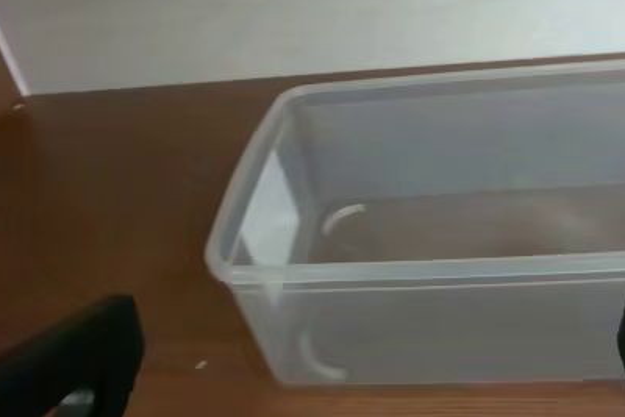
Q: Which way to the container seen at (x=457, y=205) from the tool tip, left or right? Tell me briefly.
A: Confirmed: right.
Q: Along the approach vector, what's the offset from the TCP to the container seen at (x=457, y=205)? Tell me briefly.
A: 26.1 centimetres or so.
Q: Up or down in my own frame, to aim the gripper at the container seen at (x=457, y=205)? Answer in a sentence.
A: Shift down.
